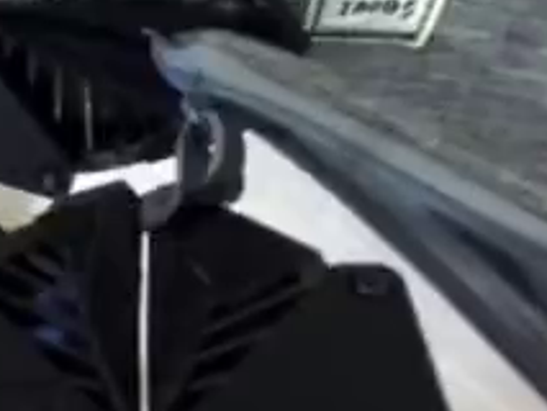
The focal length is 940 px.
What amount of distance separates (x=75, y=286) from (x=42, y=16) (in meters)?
0.095

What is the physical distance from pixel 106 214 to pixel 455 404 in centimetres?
17.8

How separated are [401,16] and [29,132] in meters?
0.093

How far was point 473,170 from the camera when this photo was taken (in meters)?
0.193

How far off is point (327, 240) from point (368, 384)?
18.7cm

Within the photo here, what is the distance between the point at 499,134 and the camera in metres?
0.202

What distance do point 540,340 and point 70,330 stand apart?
3.39 inches

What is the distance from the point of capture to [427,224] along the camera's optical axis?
20.5 centimetres

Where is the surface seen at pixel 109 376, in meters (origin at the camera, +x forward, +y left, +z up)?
(0.129, 0.023, -0.024)

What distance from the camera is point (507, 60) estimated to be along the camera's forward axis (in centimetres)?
20.6

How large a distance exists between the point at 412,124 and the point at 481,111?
14 millimetres

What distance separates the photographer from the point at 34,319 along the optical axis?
139mm

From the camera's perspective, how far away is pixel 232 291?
0.149 metres

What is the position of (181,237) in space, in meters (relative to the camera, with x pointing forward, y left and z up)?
(0.163, 0.016, -0.006)

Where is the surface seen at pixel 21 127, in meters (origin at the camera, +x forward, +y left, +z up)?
(0.225, 0.062, 0.019)

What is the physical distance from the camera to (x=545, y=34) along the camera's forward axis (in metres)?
0.206

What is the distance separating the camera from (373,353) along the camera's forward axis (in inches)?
5.37

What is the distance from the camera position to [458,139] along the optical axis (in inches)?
8.14
